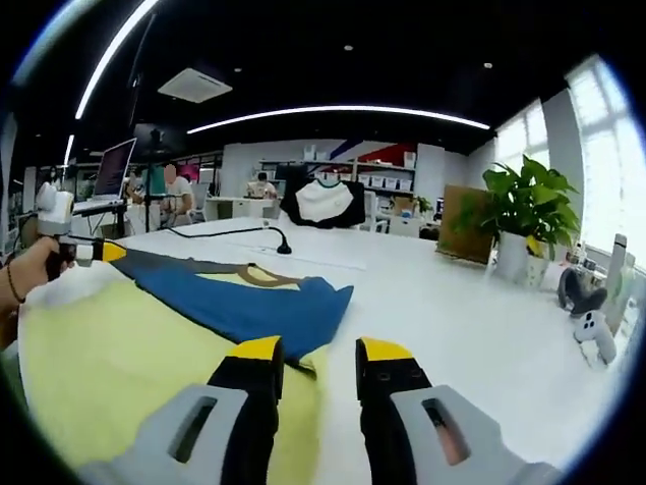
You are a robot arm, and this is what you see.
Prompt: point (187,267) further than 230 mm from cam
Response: Yes

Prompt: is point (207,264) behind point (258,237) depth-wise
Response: No

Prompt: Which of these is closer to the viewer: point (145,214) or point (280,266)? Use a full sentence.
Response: Of point (280,266) and point (145,214), the one nearer the lens is point (280,266).

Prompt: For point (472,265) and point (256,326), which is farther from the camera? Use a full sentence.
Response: Seen from the camera, of point (472,265) and point (256,326) the further one is point (472,265).

